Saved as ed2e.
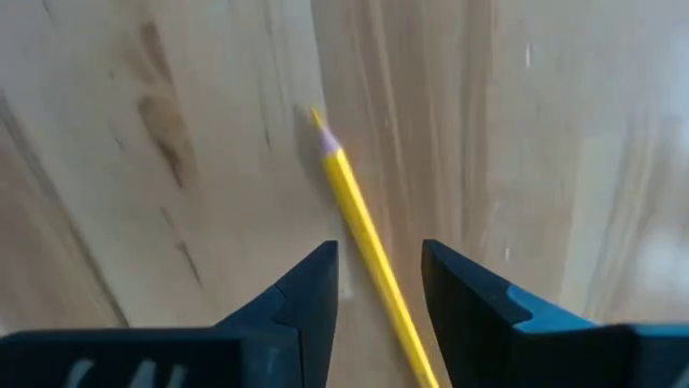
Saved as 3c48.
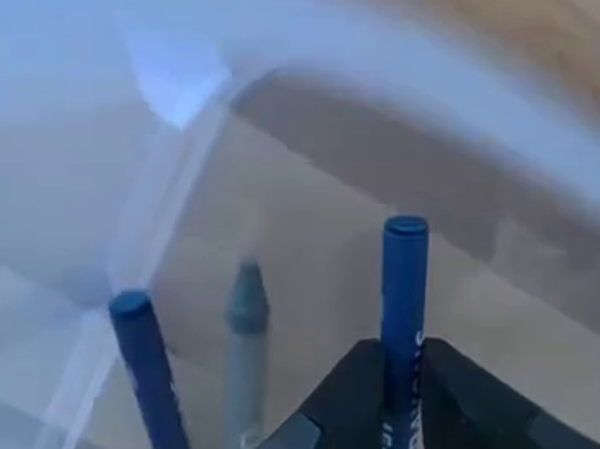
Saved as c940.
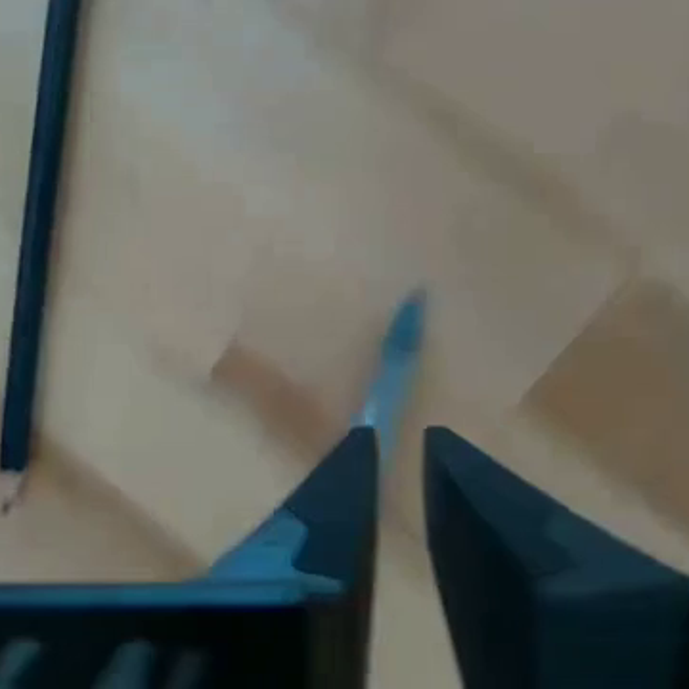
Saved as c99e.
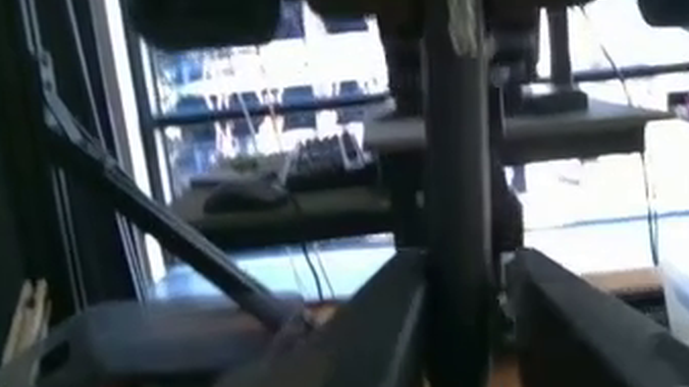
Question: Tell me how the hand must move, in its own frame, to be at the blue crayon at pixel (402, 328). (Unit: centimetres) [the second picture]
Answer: Left 0.2cm, up 1.3cm and back 1.1cm.

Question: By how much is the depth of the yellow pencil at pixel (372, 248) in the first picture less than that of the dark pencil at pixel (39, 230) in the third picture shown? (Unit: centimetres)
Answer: 3.1cm.

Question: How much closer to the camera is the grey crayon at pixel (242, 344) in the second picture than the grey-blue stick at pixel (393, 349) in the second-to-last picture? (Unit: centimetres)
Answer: 2.9cm.

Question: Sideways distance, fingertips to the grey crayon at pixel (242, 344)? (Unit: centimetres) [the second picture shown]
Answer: Left 3.3cm.

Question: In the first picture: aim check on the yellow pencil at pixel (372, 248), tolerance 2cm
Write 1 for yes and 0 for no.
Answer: 1

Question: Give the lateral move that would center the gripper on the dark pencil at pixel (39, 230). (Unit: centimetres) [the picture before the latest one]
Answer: Left 9.0cm.

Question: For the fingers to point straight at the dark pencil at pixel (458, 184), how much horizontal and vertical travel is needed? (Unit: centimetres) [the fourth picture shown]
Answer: Left 0.4cm and up 1.7cm.

